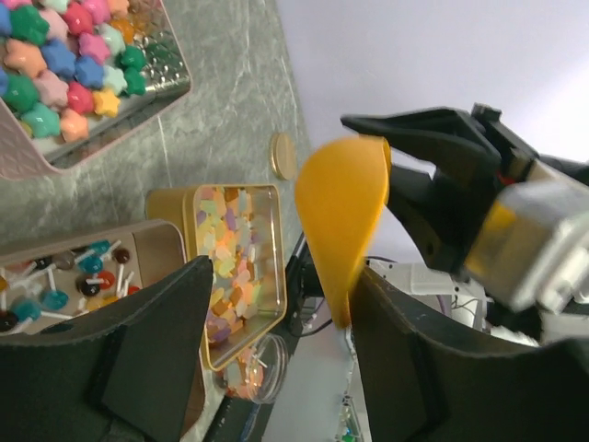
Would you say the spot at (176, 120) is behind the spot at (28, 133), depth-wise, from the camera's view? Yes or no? yes
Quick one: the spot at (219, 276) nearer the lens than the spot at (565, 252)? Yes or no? no
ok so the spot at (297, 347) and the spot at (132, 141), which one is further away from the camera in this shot the spot at (297, 347)
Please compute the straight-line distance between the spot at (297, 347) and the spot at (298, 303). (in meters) approx. 0.086 meters
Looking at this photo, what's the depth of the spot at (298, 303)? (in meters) approx. 0.669 meters
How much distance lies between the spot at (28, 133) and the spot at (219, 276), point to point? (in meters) approx. 0.253 meters
